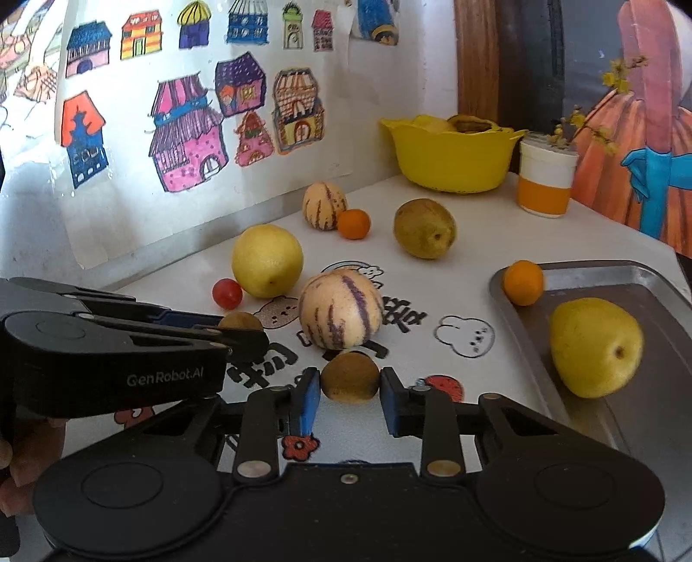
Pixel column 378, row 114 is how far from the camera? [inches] Close to 17.3 in.
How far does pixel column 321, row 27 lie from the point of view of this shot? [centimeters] Roughly 29.6 cm.
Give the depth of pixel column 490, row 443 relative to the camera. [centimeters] It's roughly 7.1 cm from the lens.
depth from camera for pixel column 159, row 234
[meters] Depth: 0.258 m.
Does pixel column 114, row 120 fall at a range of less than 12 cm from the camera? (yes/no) No.
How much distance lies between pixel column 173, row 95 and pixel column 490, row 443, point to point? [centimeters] Just about 32.8 cm.
